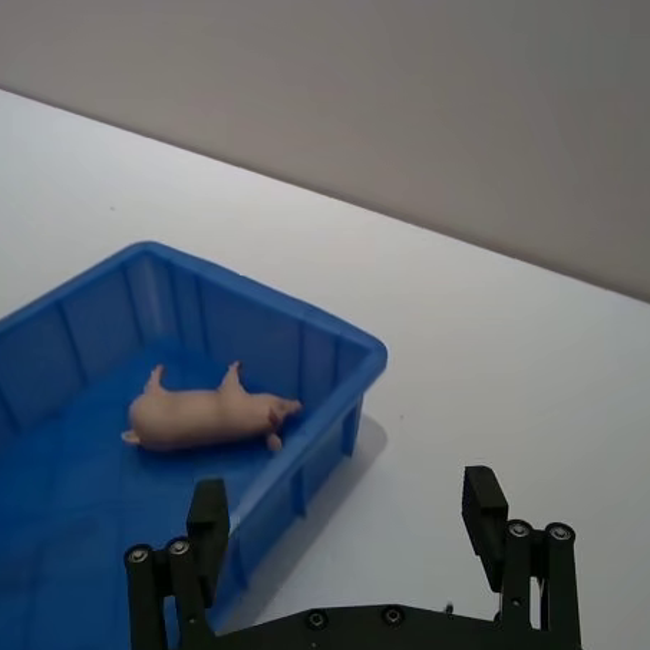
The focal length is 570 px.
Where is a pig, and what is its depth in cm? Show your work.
Location: (210, 413)
Edge pixels: (131, 406), (300, 406)
Apparent span = 300 - 131 = 169 px
Real span ~ 9.4 cm
Depth = focal length * real span / apparent span = 570 * 9.4 / 169 = 31.7 cm
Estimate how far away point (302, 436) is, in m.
0.244
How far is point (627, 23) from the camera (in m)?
0.364
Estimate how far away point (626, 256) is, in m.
0.447
